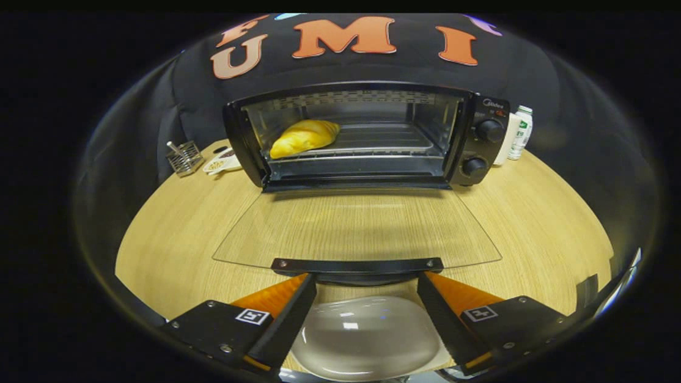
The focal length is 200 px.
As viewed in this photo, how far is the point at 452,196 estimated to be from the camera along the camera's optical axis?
27.5cm

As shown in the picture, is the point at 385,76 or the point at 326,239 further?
the point at 385,76

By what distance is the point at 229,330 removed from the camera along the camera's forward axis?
0.06m

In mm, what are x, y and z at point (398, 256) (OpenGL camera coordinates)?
(61, -80, -199)

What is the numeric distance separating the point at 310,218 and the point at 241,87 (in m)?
0.93

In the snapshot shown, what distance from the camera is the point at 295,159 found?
273 mm

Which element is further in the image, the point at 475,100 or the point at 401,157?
the point at 401,157

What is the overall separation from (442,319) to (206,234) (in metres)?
0.32

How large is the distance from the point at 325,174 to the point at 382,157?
3.43 inches

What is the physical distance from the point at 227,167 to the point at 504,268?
56.1cm

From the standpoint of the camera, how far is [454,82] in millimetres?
641

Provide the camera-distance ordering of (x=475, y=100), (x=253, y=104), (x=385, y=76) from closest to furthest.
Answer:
(x=475, y=100), (x=253, y=104), (x=385, y=76)

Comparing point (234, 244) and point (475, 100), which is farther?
point (234, 244)

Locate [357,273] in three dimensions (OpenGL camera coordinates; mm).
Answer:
(13, -79, -156)

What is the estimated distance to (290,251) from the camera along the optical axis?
21.6 centimetres

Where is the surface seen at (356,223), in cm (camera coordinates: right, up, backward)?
(1.9, -4.5, -24.6)

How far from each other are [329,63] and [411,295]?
0.90 metres

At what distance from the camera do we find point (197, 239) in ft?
0.79

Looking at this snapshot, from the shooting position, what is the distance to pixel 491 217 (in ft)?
0.75

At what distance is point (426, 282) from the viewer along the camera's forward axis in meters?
0.12

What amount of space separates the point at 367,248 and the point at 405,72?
32.33 inches

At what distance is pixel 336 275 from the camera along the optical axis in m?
0.16

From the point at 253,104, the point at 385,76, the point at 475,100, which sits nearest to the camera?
the point at 475,100
